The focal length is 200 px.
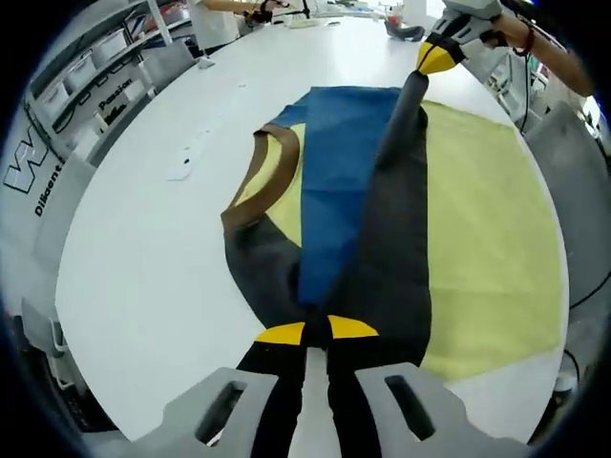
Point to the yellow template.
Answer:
[487, 209]

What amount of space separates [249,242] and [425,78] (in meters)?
0.261

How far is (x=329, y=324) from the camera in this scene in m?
0.095

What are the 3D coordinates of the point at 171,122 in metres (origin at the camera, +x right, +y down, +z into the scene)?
(-0.313, -0.240, 0.330)

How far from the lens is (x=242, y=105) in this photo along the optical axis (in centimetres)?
28.9

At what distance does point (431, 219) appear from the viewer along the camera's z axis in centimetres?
15.7

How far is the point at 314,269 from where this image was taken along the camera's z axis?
0.445 feet

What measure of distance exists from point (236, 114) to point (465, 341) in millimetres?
405

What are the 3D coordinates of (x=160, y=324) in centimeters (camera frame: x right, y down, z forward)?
(-15.3, 9.9, 14.8)

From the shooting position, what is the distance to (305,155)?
0.626 feet

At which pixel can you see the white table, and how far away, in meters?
(142,248), 0.192 meters

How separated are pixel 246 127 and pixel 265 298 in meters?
0.233

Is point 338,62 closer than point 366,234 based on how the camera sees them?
No

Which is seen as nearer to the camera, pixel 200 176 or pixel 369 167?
pixel 369 167

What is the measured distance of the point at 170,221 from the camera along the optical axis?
7.88 inches

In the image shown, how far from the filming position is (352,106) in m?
0.229

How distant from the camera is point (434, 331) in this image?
11.8 cm

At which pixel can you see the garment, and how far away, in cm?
(345,200), 16.3 cm

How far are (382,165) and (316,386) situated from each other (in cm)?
19.7

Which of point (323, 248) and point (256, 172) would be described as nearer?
point (323, 248)
